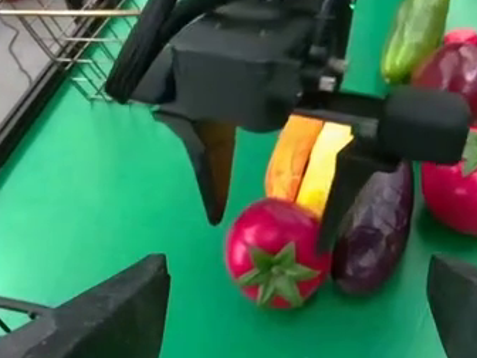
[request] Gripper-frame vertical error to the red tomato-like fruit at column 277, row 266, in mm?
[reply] down: 78 mm
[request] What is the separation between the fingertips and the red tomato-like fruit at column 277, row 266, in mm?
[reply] about 164 mm
